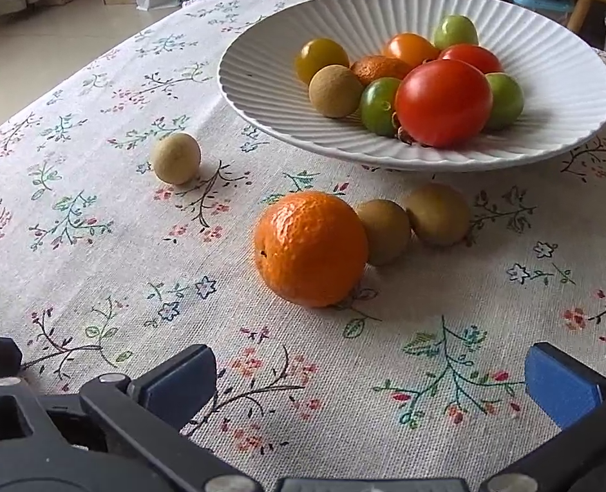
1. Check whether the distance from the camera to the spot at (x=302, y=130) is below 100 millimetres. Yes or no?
No
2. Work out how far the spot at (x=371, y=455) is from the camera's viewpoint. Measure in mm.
138 millimetres
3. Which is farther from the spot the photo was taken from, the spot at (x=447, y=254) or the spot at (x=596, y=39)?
The spot at (x=596, y=39)
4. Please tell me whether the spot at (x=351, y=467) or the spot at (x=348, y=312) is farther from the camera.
The spot at (x=348, y=312)
